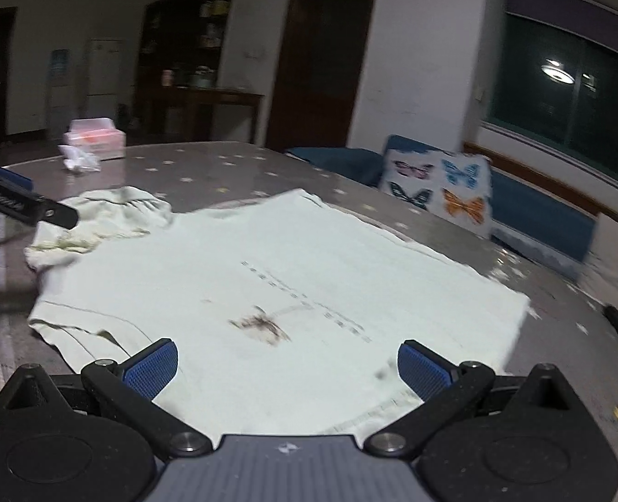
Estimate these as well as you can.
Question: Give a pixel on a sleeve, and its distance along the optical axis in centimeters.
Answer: <104, 217>, 35 cm

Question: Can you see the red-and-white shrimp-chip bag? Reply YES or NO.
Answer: NO

